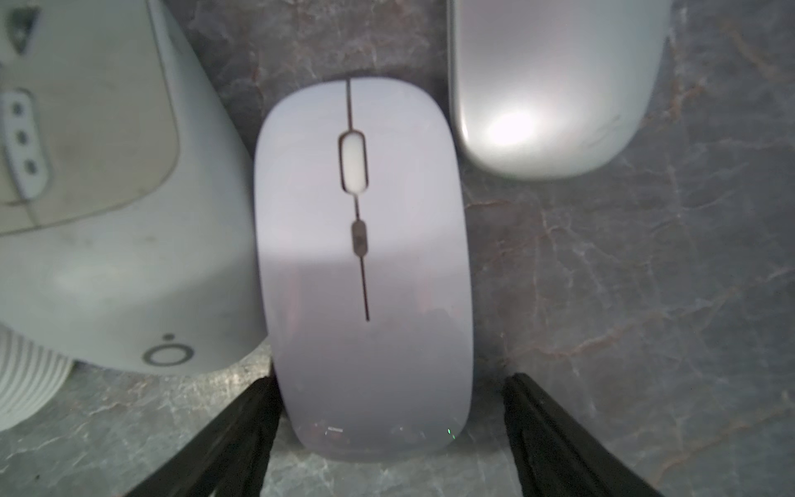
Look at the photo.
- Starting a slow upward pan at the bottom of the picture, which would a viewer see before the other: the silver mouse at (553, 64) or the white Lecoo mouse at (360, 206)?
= the white Lecoo mouse
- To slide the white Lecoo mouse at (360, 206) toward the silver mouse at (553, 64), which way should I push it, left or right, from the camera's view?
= right
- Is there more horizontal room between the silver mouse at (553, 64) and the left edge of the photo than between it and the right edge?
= yes
